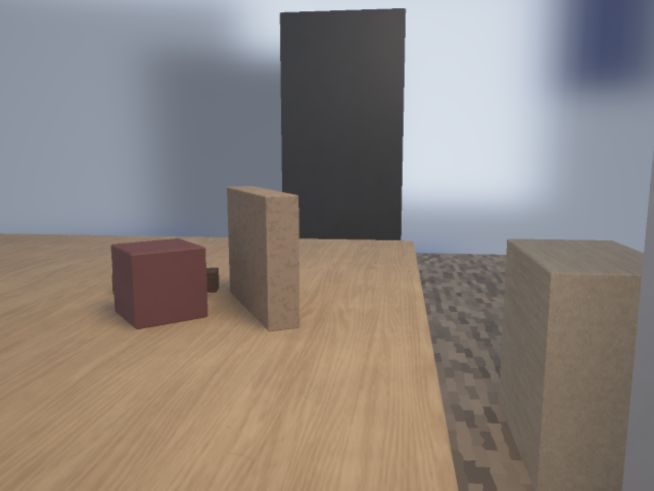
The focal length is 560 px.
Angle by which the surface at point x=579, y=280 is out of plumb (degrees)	0
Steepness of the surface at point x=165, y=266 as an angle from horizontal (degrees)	90
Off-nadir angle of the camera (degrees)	81
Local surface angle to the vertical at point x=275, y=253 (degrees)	0
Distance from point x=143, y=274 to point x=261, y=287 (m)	0.094
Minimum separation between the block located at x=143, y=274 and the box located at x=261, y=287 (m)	0.037
